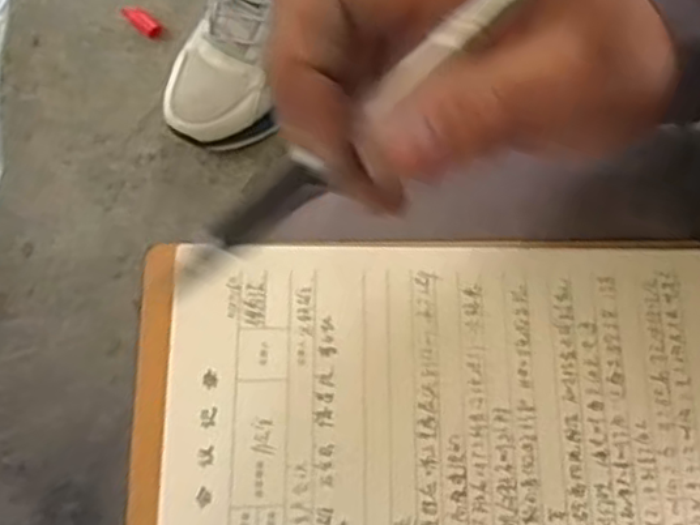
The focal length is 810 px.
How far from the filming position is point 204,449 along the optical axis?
0.965ft

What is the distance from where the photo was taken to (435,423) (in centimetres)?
30.2

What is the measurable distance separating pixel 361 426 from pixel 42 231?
0.531 meters

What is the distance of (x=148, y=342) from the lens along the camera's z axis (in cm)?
31.1

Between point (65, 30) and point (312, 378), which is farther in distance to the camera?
point (65, 30)

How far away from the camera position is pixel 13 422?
0.726 meters

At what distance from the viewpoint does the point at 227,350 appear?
30.3cm

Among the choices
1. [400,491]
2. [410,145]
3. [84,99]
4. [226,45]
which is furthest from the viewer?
[84,99]

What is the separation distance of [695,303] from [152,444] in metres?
0.213

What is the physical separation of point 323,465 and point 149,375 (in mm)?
71

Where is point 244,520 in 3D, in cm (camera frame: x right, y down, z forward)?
(-3.4, 8.5, 28.8)

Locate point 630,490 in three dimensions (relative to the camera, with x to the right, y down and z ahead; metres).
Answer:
(0.104, 0.083, 0.300)

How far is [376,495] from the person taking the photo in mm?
294

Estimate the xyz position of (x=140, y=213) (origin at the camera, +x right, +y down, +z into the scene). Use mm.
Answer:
(-185, -46, 754)

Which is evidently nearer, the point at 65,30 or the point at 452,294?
the point at 452,294

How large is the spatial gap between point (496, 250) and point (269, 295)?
0.292ft

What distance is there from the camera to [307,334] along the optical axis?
30.7 centimetres

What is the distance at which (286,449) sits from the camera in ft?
0.971

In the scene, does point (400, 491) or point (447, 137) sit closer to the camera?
point (447, 137)

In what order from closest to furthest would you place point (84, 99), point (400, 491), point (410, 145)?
point (410, 145), point (400, 491), point (84, 99)

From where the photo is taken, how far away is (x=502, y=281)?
316 millimetres

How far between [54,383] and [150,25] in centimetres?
33.0

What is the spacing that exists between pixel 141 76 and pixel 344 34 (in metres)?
0.636
